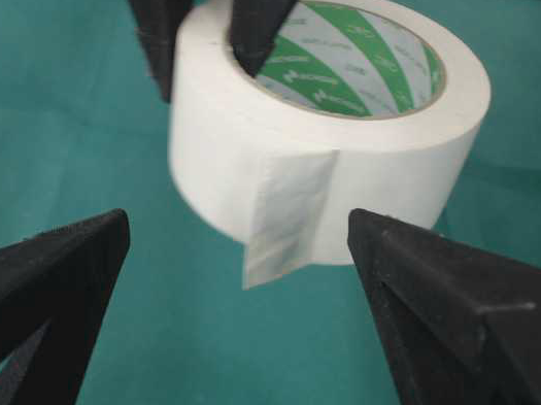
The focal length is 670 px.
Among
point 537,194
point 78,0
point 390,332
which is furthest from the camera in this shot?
point 78,0

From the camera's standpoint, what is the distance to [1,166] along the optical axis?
1.304 ft

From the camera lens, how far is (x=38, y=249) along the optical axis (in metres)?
0.116

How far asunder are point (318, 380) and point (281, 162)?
0.214m

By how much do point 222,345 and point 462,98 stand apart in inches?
8.33

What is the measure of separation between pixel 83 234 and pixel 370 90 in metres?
0.113

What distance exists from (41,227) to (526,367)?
33.4 centimetres

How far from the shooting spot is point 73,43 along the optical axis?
485 mm

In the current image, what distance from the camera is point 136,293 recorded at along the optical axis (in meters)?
0.354

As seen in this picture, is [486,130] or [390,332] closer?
[390,332]

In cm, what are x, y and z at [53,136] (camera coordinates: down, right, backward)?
(-4.2, -13.8, -42.0)

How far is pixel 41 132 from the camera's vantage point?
1.382ft

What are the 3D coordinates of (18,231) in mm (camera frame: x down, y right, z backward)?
(16, -141, -369)

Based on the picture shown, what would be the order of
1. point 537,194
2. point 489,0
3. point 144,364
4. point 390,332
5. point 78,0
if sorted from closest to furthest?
point 390,332 → point 144,364 → point 537,194 → point 78,0 → point 489,0

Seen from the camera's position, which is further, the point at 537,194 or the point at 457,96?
the point at 537,194

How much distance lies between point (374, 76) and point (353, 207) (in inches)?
2.39

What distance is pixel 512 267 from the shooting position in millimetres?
107

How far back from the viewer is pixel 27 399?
0.116 meters

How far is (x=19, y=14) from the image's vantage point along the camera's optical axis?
1.633 feet

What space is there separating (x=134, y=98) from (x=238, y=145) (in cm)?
31.5

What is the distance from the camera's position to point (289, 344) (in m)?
0.348

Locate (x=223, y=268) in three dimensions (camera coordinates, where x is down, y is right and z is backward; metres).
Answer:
(0.037, -0.026, -0.374)

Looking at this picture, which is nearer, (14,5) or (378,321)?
(378,321)
